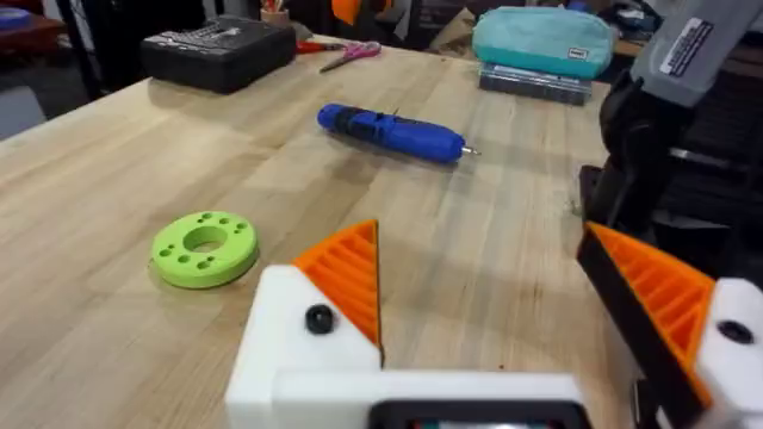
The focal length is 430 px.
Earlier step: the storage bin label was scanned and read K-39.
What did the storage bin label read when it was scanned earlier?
The storage bin label read K-39.
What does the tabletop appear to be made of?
It appears to be made of wood.
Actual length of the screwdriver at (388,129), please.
approximately 8.8 inches
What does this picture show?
A robot gripper with white and orange fingers is over a worktable that holds a round green part, a blue pen-shaped tool, a teal pouch and other items.
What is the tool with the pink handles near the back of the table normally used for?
It is normally used for cutting things such as paper.
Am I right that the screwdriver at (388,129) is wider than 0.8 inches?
yes
